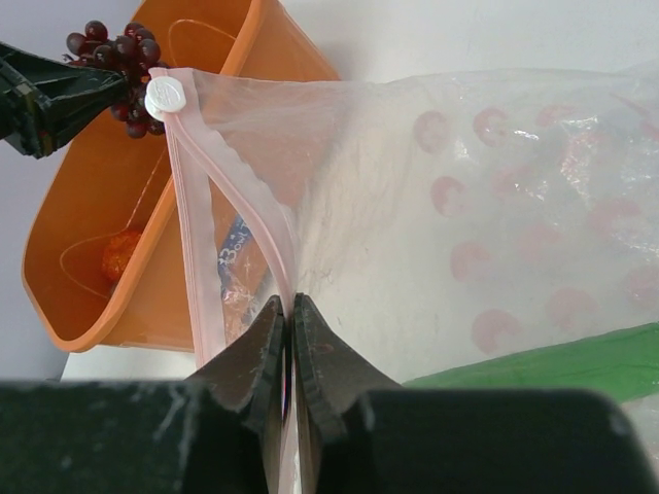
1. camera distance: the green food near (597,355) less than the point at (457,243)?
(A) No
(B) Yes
B
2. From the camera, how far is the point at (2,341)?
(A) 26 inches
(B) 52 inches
A
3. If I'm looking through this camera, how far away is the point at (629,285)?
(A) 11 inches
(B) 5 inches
A
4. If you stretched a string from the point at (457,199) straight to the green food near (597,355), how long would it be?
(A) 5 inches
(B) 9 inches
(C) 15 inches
A
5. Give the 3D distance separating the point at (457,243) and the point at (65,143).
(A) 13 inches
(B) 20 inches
A
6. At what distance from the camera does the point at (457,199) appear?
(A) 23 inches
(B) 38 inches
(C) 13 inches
C
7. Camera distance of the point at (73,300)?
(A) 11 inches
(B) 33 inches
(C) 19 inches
C
